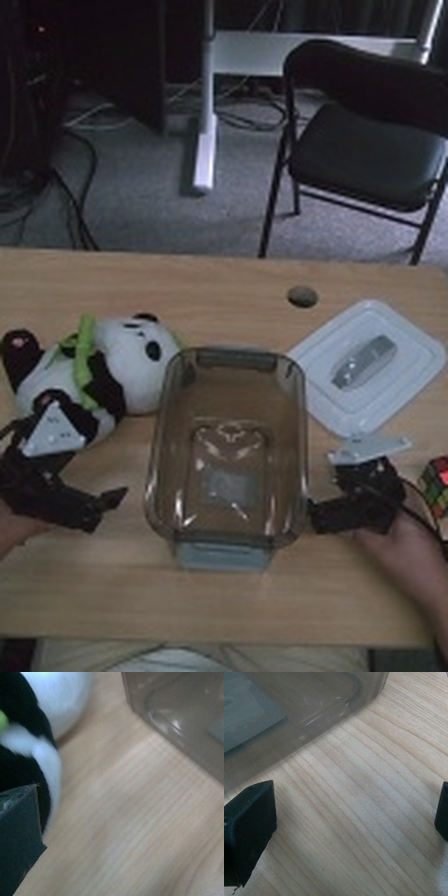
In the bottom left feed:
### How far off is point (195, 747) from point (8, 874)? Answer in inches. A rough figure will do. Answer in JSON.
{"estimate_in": 7}

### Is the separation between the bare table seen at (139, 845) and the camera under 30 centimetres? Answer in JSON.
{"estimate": true}

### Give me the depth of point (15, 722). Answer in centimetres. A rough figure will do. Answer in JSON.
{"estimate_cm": 13}

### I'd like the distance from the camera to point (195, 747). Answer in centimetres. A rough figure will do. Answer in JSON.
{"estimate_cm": 21}

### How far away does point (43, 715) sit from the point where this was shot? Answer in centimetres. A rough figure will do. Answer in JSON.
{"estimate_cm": 15}

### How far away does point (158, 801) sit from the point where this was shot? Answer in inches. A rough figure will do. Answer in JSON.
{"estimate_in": 8}

